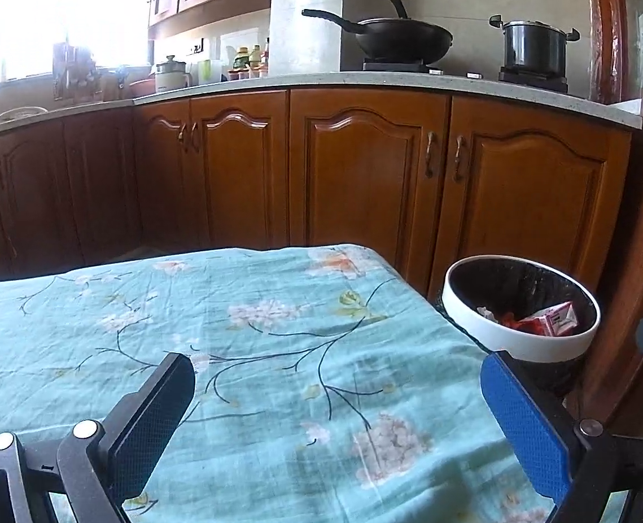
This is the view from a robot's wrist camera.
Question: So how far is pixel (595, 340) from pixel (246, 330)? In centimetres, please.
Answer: About 93.7 cm, straight-line.

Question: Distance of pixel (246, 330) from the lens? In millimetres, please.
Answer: That's 340 mm.

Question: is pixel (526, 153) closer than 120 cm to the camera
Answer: Yes

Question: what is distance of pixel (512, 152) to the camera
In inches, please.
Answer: 27.0 in or so.

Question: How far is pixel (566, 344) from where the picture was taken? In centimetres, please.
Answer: About 27.1 cm from the camera.

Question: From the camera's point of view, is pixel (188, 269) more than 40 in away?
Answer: No

